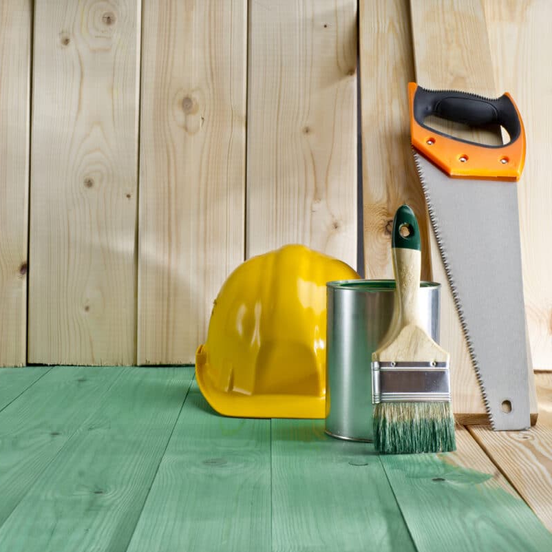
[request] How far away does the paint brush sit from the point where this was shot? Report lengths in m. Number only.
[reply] 1.20
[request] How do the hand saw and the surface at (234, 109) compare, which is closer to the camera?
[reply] hand saw
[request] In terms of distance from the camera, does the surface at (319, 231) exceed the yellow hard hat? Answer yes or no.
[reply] Yes
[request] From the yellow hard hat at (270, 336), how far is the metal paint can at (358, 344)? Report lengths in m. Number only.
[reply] 0.15
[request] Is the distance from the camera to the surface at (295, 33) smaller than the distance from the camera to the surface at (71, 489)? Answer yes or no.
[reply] No
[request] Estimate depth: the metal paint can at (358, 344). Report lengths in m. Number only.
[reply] 1.27
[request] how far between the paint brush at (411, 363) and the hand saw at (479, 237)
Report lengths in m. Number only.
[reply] 0.28
